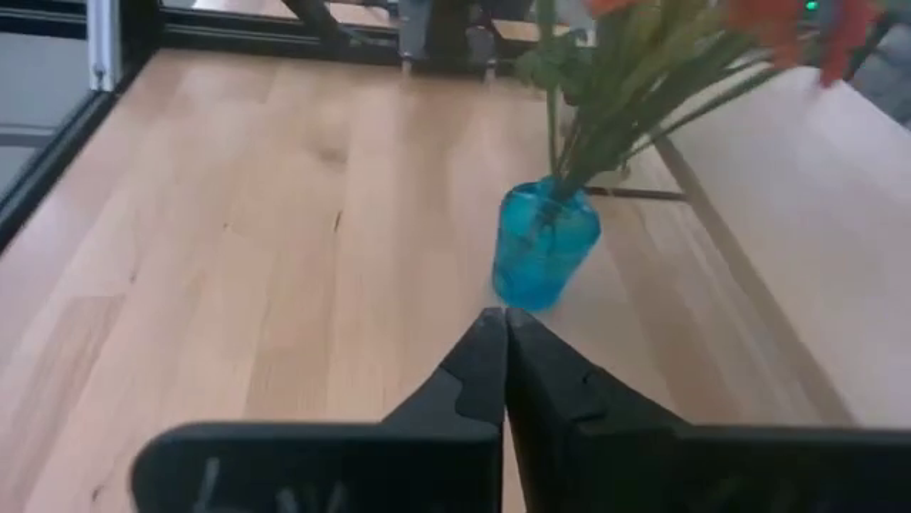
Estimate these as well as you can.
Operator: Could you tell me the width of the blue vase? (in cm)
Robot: 6.5
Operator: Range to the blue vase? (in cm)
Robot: 30.7
